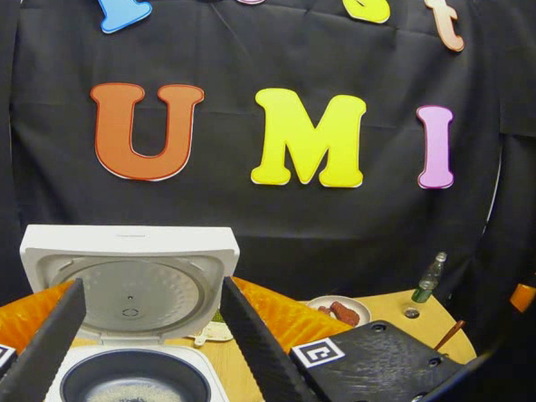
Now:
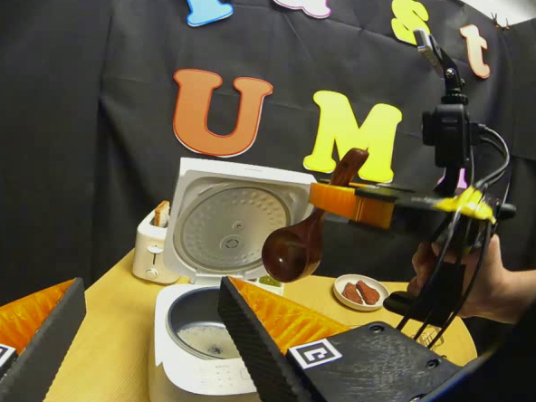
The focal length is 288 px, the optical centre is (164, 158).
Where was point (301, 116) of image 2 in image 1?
[242, 122]
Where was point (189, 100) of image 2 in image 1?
[110, 118]
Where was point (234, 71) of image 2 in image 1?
[158, 80]
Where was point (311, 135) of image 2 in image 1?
[257, 143]
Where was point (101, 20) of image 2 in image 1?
[8, 40]
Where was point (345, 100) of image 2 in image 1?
[294, 96]
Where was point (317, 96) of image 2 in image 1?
[260, 96]
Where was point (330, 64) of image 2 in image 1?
[273, 56]
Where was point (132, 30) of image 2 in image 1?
[43, 46]
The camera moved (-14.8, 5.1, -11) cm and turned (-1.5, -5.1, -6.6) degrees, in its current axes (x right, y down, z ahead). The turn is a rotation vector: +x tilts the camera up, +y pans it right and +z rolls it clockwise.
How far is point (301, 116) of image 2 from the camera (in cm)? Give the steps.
In image 1: (242, 122)
Lens distortion: too large to triangulate
Depth by eye ≈ 83.2 cm
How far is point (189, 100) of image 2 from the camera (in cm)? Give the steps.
In image 1: (110, 118)
Lens distortion: too large to triangulate
Depth by eye ≈ 91.2 cm
